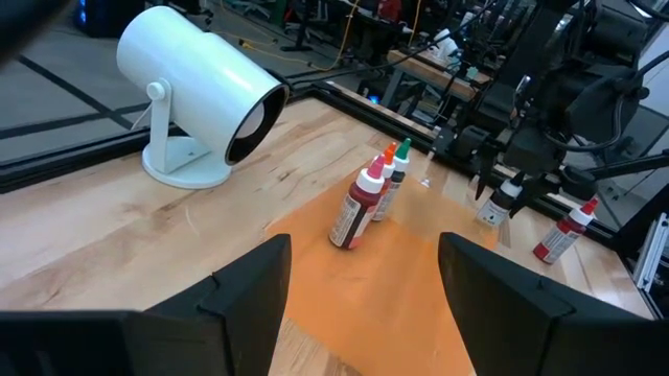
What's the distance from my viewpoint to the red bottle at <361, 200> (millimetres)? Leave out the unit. 370
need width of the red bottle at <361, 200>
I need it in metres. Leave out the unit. 0.037
